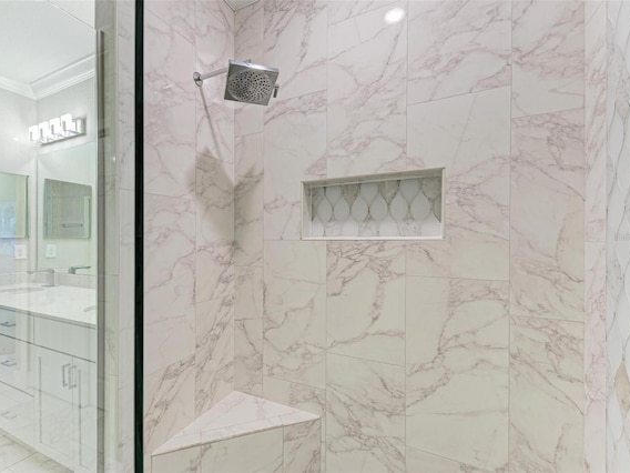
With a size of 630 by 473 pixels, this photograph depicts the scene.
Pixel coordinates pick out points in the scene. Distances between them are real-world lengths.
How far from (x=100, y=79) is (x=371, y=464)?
1603 millimetres

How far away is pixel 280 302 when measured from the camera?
1562 millimetres

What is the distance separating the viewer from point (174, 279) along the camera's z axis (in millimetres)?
1298

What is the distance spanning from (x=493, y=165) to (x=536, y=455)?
1.02 metres

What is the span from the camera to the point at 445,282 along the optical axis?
1.27 m

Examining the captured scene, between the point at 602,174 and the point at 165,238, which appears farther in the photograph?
the point at 165,238

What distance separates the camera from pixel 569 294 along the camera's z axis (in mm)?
1117

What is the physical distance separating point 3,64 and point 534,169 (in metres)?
1.45

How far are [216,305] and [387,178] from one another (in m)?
0.99

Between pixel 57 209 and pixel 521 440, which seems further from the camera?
pixel 521 440

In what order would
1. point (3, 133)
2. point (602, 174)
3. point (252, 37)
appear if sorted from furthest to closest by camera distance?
point (252, 37) > point (602, 174) > point (3, 133)

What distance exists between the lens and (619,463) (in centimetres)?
87

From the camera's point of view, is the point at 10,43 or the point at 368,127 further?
the point at 368,127

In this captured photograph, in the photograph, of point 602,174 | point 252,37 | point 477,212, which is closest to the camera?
point 602,174

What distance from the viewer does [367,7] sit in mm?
1390

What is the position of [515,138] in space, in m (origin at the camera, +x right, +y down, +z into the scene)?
(0.70, -0.35, 1.18)

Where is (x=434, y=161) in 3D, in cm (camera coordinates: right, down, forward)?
(46, -29, 129)

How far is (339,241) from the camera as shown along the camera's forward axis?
1444 mm

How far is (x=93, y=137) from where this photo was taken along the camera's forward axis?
0.51 metres

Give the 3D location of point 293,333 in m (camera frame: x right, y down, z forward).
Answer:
(-0.11, 0.46, 1.53)

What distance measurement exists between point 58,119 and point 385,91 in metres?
1.16

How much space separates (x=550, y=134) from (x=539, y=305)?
58cm

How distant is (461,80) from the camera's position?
4.09ft
